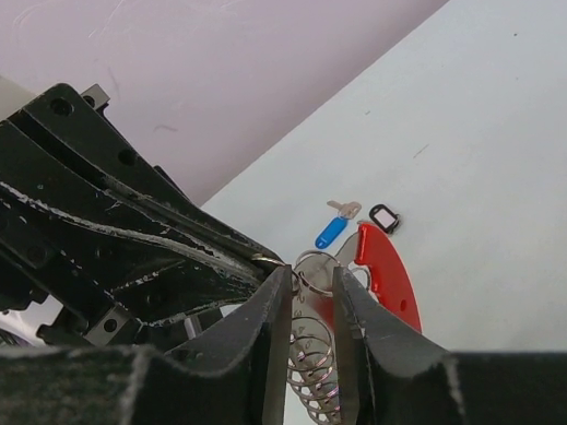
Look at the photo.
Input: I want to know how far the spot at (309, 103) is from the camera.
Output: 74.6 centimetres.
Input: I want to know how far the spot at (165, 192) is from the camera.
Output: 17.3 centimetres.
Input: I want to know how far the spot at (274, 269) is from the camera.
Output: 15.5 centimetres.
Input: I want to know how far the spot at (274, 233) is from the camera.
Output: 56.2 centimetres.
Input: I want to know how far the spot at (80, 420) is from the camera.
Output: 3.2 centimetres.
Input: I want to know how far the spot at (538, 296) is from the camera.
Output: 33.0 centimetres.
